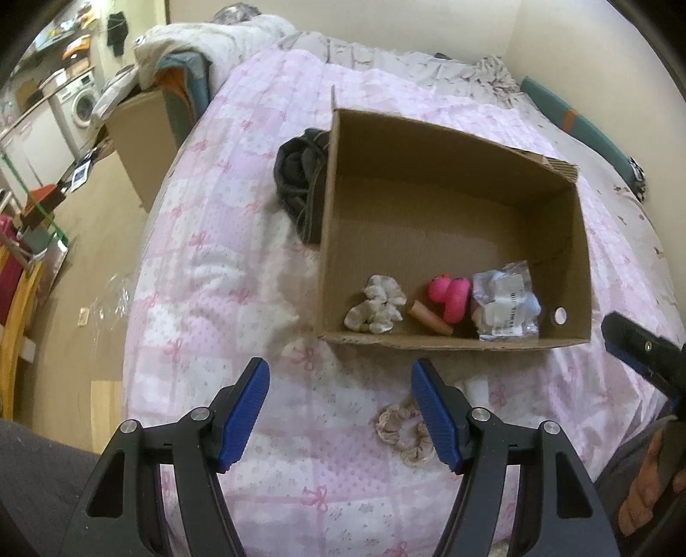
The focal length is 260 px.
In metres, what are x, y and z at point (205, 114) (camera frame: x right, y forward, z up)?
(-0.238, 0.344, 0.313)

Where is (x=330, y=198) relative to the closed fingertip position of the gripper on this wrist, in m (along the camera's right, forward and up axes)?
(-0.006, 0.037, 0.096)

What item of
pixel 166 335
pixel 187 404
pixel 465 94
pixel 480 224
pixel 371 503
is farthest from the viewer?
pixel 465 94

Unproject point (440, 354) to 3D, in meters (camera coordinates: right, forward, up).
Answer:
(0.095, 0.233, -0.060)

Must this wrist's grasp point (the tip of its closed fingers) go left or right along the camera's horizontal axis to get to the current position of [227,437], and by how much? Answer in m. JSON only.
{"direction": "left", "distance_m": 0.034}

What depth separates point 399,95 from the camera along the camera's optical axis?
0.524 meters

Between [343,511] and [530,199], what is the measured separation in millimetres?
387

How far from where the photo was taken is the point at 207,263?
25.3 centimetres

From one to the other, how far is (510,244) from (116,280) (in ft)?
3.971

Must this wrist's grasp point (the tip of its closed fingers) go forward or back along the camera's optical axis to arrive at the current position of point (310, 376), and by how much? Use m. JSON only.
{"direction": "forward", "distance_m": 0.085}

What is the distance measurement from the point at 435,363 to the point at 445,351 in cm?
1.6

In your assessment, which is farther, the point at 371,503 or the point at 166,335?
the point at 166,335

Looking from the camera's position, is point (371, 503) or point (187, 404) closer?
point (371, 503)

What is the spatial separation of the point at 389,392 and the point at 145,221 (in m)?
1.207

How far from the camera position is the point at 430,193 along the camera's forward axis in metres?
0.280

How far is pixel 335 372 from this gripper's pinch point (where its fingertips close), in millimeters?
96

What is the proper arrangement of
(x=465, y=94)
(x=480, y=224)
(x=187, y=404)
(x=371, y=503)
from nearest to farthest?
(x=371, y=503) < (x=187, y=404) < (x=480, y=224) < (x=465, y=94)

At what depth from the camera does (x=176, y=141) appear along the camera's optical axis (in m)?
0.405

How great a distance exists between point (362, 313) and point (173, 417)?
0.200m

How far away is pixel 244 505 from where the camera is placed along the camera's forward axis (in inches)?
5.57

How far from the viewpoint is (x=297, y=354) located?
0.223 meters

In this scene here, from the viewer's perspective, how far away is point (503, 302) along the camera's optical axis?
0.636ft

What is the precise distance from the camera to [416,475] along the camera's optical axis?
178 mm

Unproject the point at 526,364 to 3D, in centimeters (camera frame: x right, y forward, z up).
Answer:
(20.2, 22.6, -8.0)

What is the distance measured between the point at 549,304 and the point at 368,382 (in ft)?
0.789

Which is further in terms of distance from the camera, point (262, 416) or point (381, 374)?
point (381, 374)

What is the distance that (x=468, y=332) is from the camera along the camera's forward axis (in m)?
0.250
